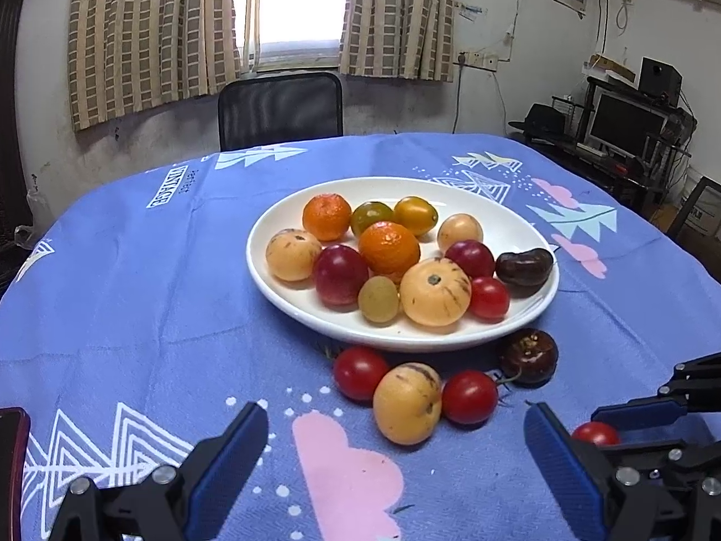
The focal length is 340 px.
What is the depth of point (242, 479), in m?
0.087
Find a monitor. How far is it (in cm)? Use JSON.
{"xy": [620, 125], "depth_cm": 124.8}
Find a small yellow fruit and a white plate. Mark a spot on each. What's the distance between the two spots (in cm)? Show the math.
Small yellow fruit: at (409, 392), depth: about 15.6 cm
White plate: at (506, 232), depth: about 31.9 cm
Difference in the image plane: about 15.6 cm
Depth difference = 31.9 - 15.6 = 16.3 cm
Straight-line distance = sqrt(difference in the image plane^2 + depth difference^2) = sqrt(15.6^2 + 16.3^2) = 22.6 cm
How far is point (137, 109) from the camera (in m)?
0.803
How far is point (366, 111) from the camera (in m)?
1.253
